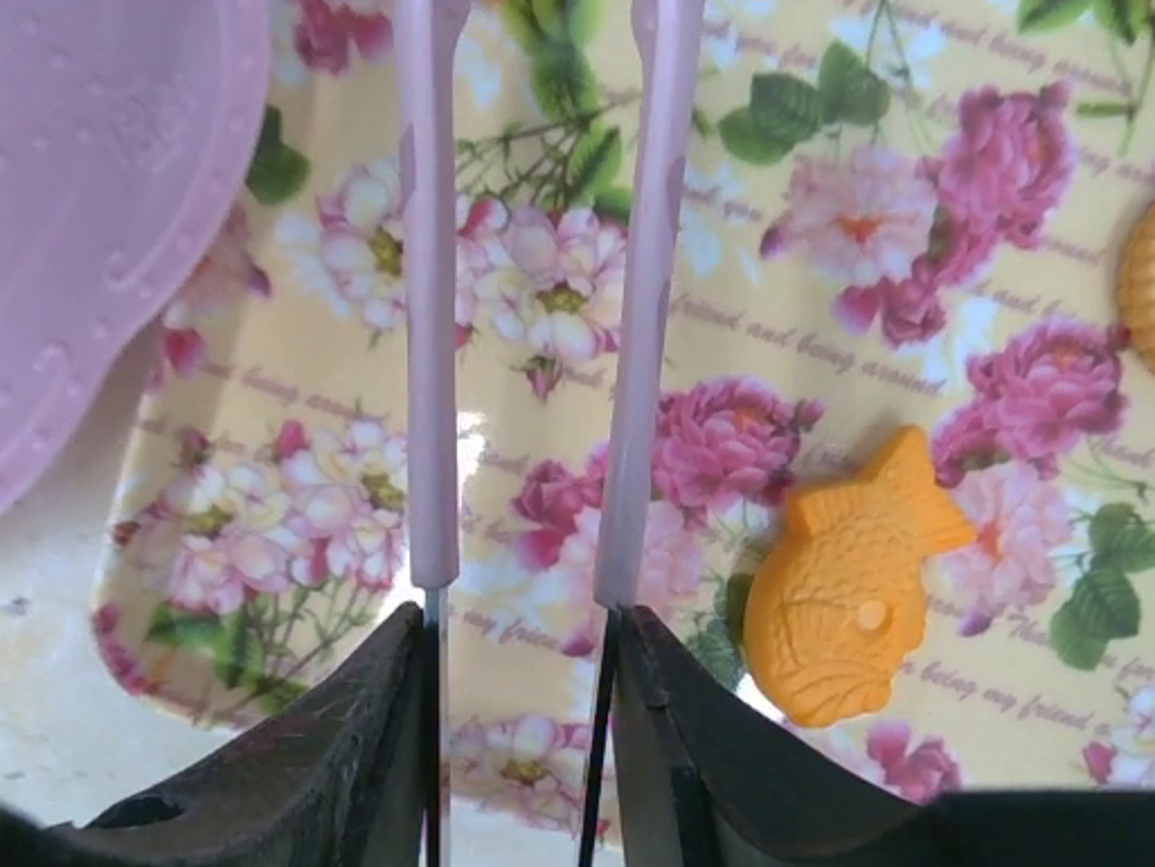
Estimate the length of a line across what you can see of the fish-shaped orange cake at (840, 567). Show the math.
Actual span ≈ 3.4 cm
Endpoints: (777, 534), (926, 612)
Span in the image = sqrt((926 - 777)^2 + (612 - 534)^2) = 168 px
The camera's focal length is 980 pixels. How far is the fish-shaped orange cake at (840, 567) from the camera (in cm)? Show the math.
Distance from the camera = focal length * actual span / span in the image = 980 * 3.4 / 168 = 19.8 cm
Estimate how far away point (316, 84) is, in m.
0.207
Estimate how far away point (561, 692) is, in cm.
21.3
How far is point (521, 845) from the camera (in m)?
0.217
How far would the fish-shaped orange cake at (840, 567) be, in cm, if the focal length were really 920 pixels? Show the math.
Distance from the camera = focal length * actual span / span in the image = 920 * 3.4 / 168 = 18.6 cm
